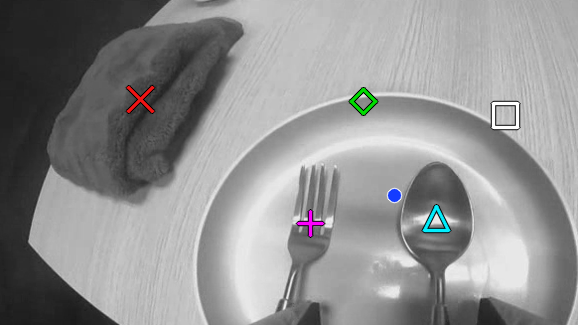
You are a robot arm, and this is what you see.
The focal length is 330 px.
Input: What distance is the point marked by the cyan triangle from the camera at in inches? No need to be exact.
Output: The distance from the camera to the point marked by the cyan triangle comes out to 6 inches.
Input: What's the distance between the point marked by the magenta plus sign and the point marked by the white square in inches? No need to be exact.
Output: Between the point marked by the magenta plus sign and the point marked by the white square, the distance is 6 inches.
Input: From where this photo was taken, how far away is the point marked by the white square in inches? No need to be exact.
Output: Relative to the camera, the point marked by the white square sits at a depth of 7 inches.
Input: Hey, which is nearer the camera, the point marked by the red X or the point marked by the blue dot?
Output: When the point marked by the red X and the point marked by the blue dot are compared by distance to the camera, the closer is the point marked by the blue dot.
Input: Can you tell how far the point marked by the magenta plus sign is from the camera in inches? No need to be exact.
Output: The point marked by the magenta plus sign lies at roughly 7 inches from the camera.
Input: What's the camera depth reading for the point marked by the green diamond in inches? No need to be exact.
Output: The point marked by the green diamond appears at a camera distance of 7 inches.
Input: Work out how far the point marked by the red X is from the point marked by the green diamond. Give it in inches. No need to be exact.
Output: Straight-line distance, the point marked by the red X to the point marked by the green diamond: 6 inches.
